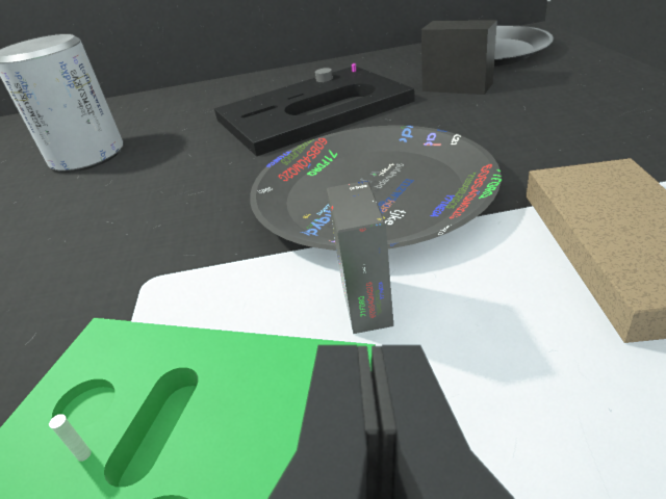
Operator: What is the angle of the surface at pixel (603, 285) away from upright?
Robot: about 0 degrees
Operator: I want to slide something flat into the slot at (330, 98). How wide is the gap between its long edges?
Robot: about 4.4 cm
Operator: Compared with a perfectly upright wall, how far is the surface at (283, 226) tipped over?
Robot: about 60 degrees
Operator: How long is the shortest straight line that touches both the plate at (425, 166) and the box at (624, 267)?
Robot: about 1.8 cm
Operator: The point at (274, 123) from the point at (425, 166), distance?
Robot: about 16.5 cm
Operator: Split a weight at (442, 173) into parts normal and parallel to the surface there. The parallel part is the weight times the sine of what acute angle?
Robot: about 0 degrees
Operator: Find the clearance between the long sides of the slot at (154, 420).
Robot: about 2.0 cm
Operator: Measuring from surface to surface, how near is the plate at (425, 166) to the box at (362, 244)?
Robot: about 0.7 cm
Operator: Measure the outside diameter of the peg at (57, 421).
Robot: about 0.6 cm
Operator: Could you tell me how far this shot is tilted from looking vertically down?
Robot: about 54 degrees
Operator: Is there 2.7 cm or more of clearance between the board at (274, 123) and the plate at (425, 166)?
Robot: yes
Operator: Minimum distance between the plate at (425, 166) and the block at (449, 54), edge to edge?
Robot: about 12.0 cm
